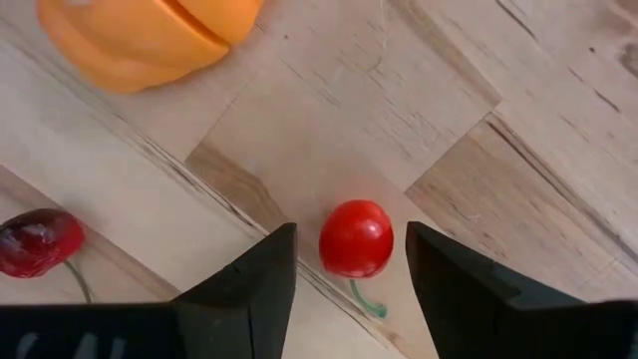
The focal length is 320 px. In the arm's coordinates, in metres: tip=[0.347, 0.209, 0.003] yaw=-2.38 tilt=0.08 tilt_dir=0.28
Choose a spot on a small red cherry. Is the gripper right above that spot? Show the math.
Small red cherry: at (356, 238)
Going straight down, the gripper lands at: (356, 235)
Error right in the image ≈ 0.000 m
Error up in the image ≈ 0.006 m
Image right, in the arm's axes = (cos(yaw), sin(yaw)) = (cos(-2.38), sin(-2.38)) = (-0.724, -0.690)
Image up, in the arm's axes = (-sin(yaw), cos(yaw)) = (0.690, -0.724)
Move = error right × image right + error up × image up = 0.000 × (-0.724, -0.690) + 0.006 × (0.690, -0.724) = (0.004, -0.004) m
Goal = tip + move = (0.347, 0.209) + (0.004, -0.004) = (0.351, 0.205) m
Distance to move = √(0.004² + (-0.004)²) = 0.006 m
Lined up (within 0.02 m)? 0.006 < 0.02, so yes
